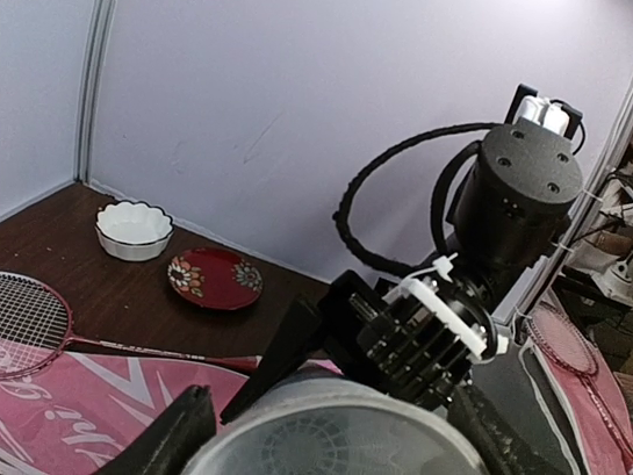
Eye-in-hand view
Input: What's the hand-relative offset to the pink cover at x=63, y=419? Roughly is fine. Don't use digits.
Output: Eleven inches left, nine inches down, five inches forward
